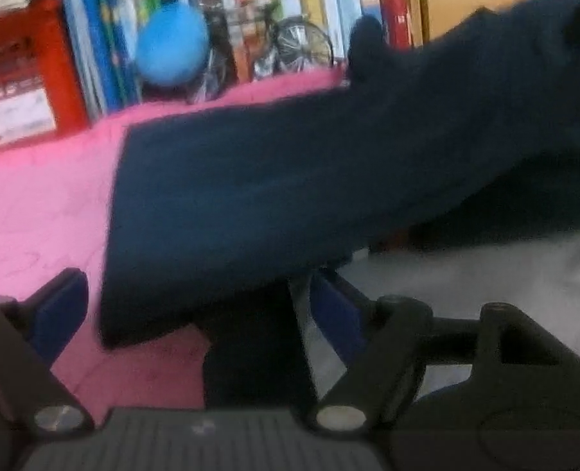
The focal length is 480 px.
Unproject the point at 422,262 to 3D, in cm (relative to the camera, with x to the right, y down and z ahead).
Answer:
(5.5, 1.2, 19.4)

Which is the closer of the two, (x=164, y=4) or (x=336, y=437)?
(x=336, y=437)

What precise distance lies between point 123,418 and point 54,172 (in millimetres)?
335

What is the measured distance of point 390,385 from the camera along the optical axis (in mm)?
75

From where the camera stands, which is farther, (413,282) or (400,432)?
(413,282)

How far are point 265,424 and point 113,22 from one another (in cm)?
42.7

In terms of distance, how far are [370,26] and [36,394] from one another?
0.386 m

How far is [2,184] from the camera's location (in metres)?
0.338

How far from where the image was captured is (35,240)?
263 millimetres

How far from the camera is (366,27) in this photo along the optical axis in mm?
375

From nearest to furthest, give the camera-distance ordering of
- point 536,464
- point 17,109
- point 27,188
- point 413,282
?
point 536,464 < point 413,282 < point 27,188 < point 17,109

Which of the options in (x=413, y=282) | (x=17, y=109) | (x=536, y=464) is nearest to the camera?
(x=536, y=464)

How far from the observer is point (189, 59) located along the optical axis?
38.9 centimetres

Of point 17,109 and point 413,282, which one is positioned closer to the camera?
point 413,282

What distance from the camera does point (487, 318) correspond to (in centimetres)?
9.4

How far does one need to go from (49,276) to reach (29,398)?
7.49 inches

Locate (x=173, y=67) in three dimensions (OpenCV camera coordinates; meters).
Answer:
(-0.099, -0.145, 0.385)

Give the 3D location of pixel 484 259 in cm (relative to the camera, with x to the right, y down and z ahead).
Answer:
(8.1, 1.2, 18.7)

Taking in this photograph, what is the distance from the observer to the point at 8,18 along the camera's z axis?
333mm

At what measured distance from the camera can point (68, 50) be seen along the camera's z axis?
0.377 meters

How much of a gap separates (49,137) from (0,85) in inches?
2.75

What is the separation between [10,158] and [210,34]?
0.226 m

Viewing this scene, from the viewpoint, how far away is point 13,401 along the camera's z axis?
0.061 meters
